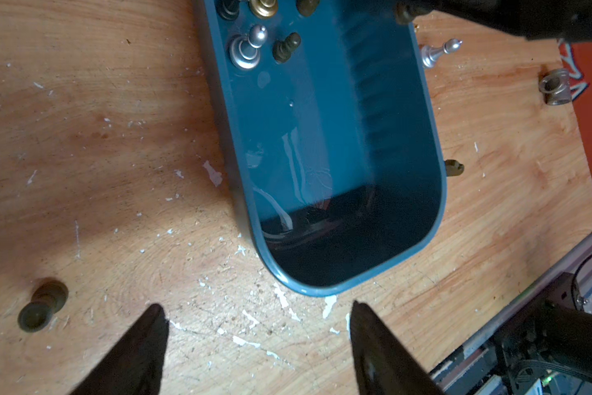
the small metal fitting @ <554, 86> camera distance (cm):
41.5
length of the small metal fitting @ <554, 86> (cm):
5.1
